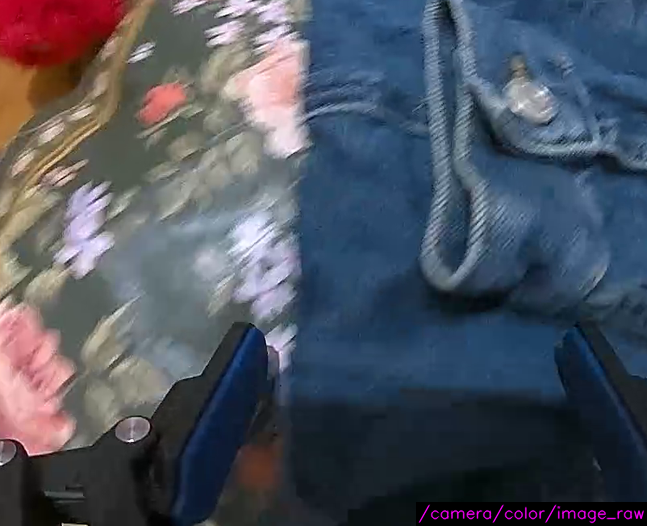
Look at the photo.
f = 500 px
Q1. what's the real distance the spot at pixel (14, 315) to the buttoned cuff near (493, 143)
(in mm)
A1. In the real scene, the spot at pixel (14, 315) and the buttoned cuff near (493, 143) are separated by 155 millimeters, point to point.

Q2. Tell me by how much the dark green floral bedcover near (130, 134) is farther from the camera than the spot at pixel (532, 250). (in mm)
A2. The additional distance from the camera to the dark green floral bedcover near (130, 134), beyond the spot at pixel (532, 250), is 48 millimeters.

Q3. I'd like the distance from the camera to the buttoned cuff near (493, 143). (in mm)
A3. In camera coordinates, the buttoned cuff near (493, 143) has a depth of 120 millimeters.

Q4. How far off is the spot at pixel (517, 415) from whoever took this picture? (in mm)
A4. Along the camera's viewing axis, the spot at pixel (517, 415) is 106 millimeters out.

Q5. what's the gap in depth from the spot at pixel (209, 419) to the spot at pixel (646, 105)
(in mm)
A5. The spot at pixel (646, 105) is farther from the camera than the spot at pixel (209, 419) by 53 millimeters.

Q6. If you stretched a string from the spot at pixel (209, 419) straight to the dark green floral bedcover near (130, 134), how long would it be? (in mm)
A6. Straight-line distance, the spot at pixel (209, 419) to the dark green floral bedcover near (130, 134): 109 millimeters.

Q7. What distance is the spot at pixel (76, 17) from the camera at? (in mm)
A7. The depth of the spot at pixel (76, 17) is 270 millimeters.

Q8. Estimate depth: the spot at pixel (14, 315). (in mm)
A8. The distance from the camera to the spot at pixel (14, 315) comes out to 139 millimeters.

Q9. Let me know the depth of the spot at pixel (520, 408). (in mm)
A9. Looking through the camera, the spot at pixel (520, 408) is about 106 millimeters away.

